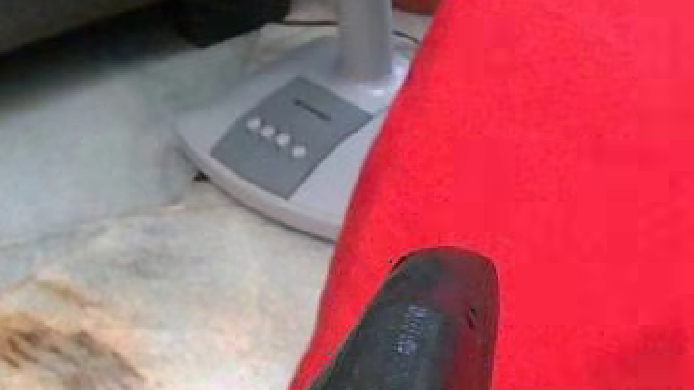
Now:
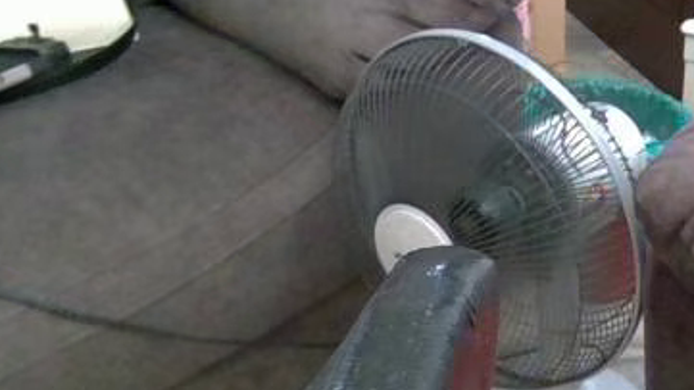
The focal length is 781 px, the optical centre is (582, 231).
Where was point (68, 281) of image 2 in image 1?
out of view
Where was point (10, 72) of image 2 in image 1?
out of view
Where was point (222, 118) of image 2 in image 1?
out of view
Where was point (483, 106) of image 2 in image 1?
out of view
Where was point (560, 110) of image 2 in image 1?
out of view
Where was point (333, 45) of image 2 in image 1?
out of view
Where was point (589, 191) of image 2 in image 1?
out of view
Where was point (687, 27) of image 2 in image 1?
out of view
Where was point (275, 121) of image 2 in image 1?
out of view
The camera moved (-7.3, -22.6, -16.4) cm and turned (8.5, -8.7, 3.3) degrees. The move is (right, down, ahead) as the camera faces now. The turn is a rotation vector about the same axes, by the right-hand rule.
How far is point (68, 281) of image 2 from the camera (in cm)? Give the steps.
In image 1: out of view, so can't triangulate
Estimated depth ≈ 66.9 cm
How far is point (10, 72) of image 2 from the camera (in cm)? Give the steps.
In image 1: out of view, so can't triangulate
Estimated depth ≈ 76.0 cm
